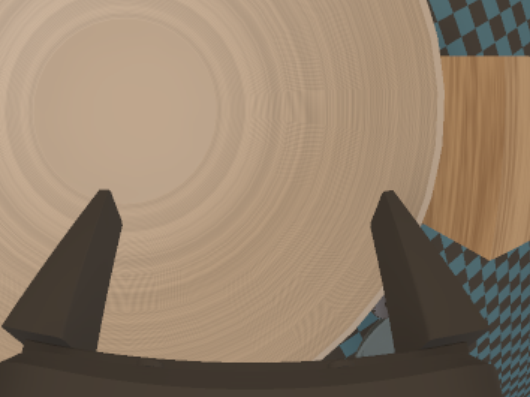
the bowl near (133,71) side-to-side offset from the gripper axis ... Left by 2 in
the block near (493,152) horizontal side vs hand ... Right
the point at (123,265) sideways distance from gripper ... Left by 2 in
